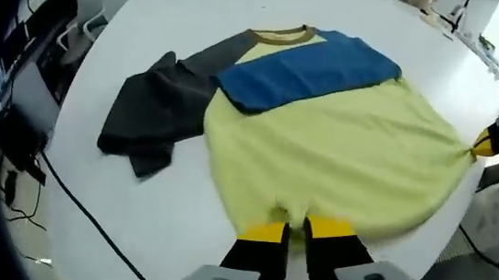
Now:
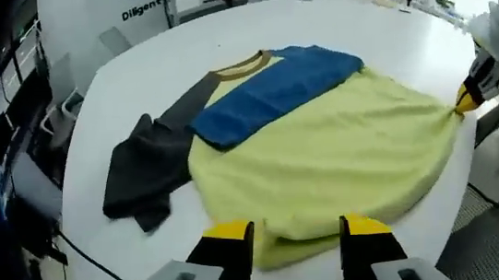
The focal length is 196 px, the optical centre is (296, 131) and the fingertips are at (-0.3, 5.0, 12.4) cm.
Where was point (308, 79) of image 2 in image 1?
[346, 70]
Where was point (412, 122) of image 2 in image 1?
[431, 147]
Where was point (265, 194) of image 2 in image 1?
[277, 172]
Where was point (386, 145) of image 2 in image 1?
[403, 160]
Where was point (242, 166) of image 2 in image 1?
[260, 135]
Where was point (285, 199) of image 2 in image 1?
[296, 183]
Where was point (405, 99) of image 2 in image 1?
[431, 122]
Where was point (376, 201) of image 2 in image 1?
[383, 211]
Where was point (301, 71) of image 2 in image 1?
[341, 59]
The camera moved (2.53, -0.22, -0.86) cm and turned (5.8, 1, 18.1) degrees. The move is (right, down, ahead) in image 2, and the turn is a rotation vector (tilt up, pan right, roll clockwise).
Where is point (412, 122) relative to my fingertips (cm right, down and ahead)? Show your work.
Same point in image 1: (431, 147)
Lens distortion: too large to triangulate
Depth ≈ 24.6 cm
Right of the camera ≈ 16.8 cm
Down from the camera ≈ -1.2 cm
From the fingertips = (right, down, depth) - fingertips = (16.8, -1.2, 24.6) - (-0.3, 5.0, 12.4) = (17.1, -6.2, 12.2) cm
Between the fingers? no
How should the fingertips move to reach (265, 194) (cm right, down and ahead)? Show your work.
Same point in image 1: (277, 172)
Lens distortion: too large to triangulate
Depth ≈ 18.0 cm
Right of the camera ≈ -3.0 cm
Down from the camera ≈ 6.1 cm
From the fingertips = (right, down, depth) - fingertips = (-3.0, 6.1, 18.0) - (-0.3, 5.0, 12.4) = (-2.7, 1.1, 5.6) cm
Between the fingers? no
